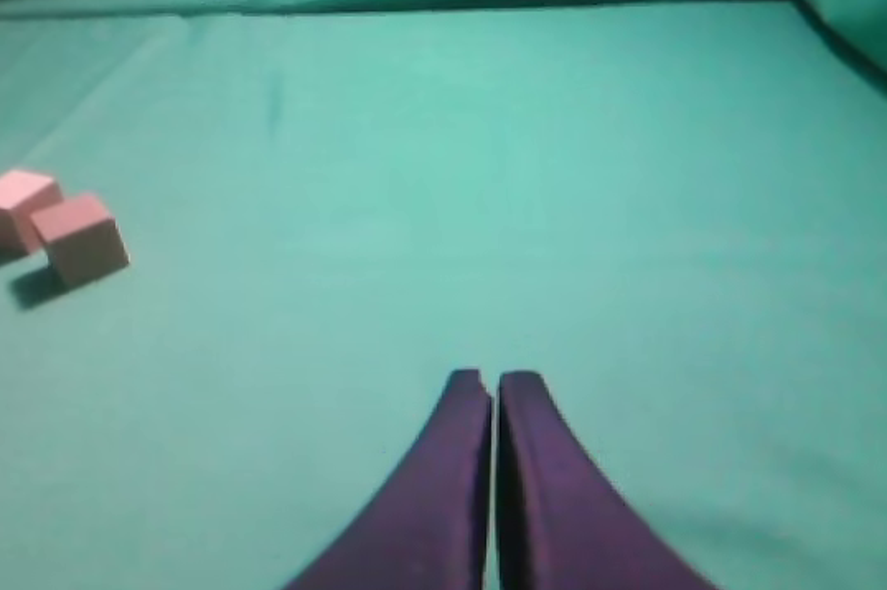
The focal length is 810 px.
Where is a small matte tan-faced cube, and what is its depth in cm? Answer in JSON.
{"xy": [2, 206], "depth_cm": 39.3}
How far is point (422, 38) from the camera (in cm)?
61.8
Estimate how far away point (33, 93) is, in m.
0.574
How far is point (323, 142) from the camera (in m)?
0.484
